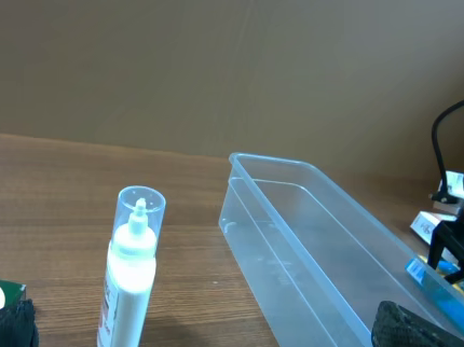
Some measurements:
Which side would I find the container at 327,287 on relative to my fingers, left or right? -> Right
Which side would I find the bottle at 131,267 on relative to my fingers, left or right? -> Left
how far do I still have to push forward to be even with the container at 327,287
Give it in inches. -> 5.2 inches
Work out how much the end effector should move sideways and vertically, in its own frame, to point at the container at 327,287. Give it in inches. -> Right by 3.6 inches; down by 4.1 inches
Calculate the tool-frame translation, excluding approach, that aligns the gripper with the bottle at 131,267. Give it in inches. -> Left by 1.8 inches; down by 2.5 inches
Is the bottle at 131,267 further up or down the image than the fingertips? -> Up
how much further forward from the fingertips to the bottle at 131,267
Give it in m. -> 0.102 meters
